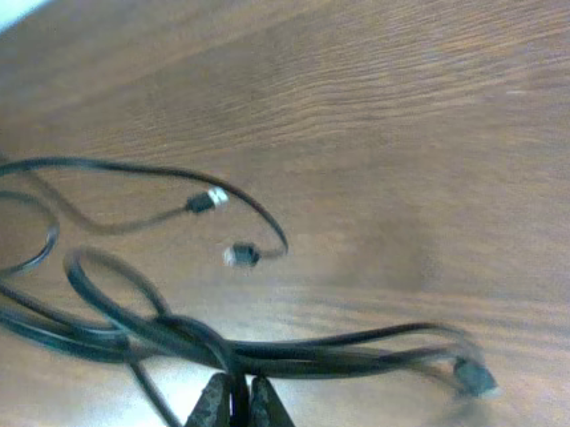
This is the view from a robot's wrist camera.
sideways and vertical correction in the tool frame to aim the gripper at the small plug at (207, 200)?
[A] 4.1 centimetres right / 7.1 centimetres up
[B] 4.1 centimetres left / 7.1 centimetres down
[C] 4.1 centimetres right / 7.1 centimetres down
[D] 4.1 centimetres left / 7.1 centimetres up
B
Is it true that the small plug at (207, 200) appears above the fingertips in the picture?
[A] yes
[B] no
A
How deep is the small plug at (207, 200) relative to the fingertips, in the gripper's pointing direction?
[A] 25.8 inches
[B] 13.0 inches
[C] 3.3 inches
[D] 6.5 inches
B
